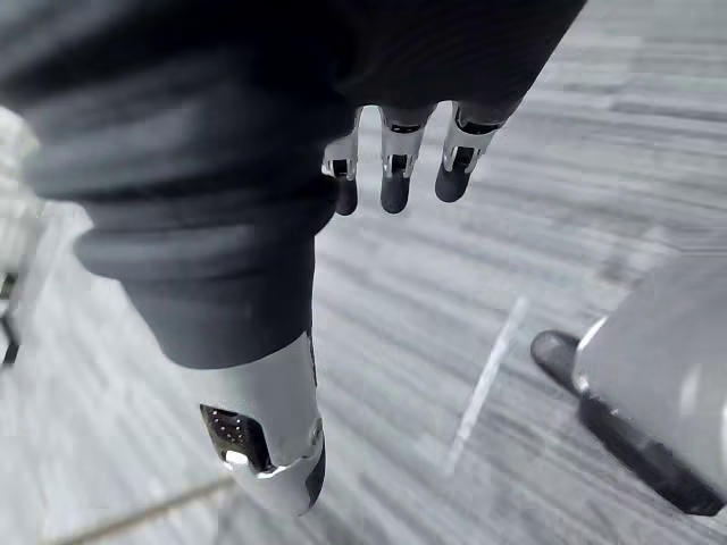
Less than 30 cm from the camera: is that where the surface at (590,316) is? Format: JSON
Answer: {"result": false}
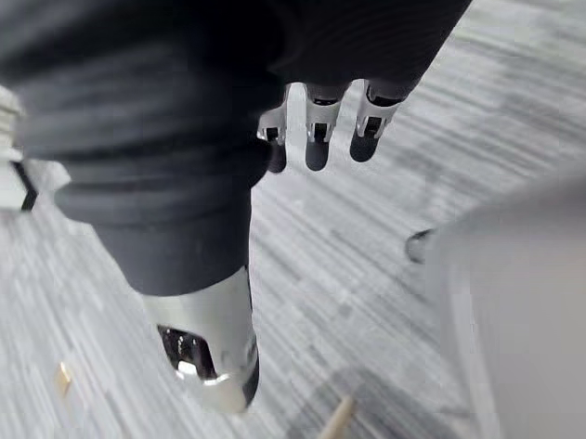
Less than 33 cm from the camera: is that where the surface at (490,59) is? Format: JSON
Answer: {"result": false}
